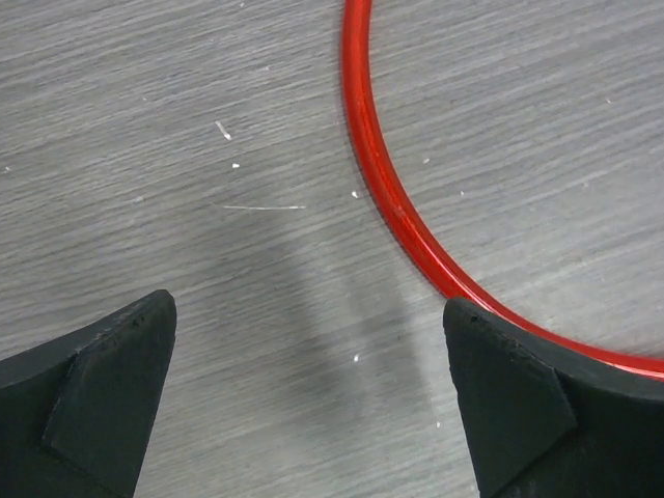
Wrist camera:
Question: In this picture, how far from the camera is the point at (x=142, y=114)? In cm, please. Leave out the unit.
Answer: 20.4

Question: Work out which of the point at (x=412, y=30) and the point at (x=80, y=388) is closer to the camera.
Answer: point at (x=80, y=388)

Question: Please tell me the depth of the point at (x=252, y=118) as seen from the camera. In cm, please. Leave out the unit.
Answer: 20.7

Question: Tell me if the point at (x=636, y=92) is nearer to the camera than 30cm.
Answer: yes

Question: Is the point at (x=374, y=441) nearer than 30cm to the camera or not?
Answer: yes

